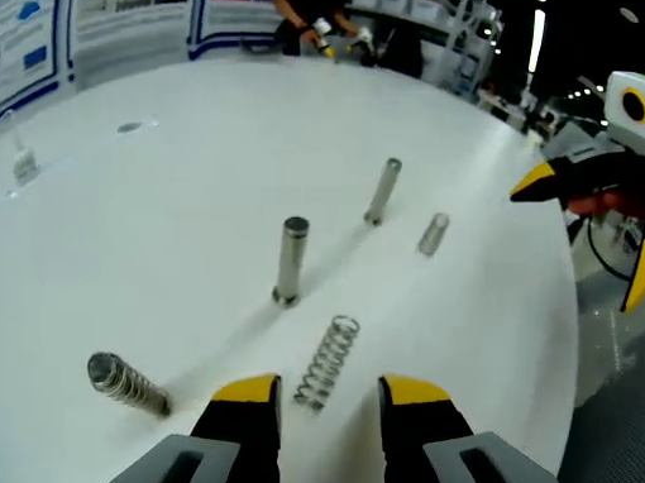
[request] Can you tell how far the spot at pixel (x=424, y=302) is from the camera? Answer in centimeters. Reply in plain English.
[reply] Approximately 17.2 centimeters.
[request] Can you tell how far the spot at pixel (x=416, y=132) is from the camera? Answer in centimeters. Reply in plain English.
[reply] Approximately 44.7 centimeters.
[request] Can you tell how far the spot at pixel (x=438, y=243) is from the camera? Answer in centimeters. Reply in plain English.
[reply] Approximately 21.4 centimeters.
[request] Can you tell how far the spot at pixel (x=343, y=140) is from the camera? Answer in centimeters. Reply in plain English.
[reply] Approximately 33.7 centimeters.
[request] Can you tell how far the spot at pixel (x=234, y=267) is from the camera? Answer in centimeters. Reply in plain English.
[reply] Approximately 16.4 centimeters.
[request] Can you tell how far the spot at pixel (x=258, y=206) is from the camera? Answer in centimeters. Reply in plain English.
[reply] Approximately 21.0 centimeters.
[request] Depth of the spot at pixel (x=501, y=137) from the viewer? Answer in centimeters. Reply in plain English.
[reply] I'd say 74.3 centimeters.
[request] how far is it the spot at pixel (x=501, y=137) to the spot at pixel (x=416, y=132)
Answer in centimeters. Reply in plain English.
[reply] Estimated: 56.9 centimeters.
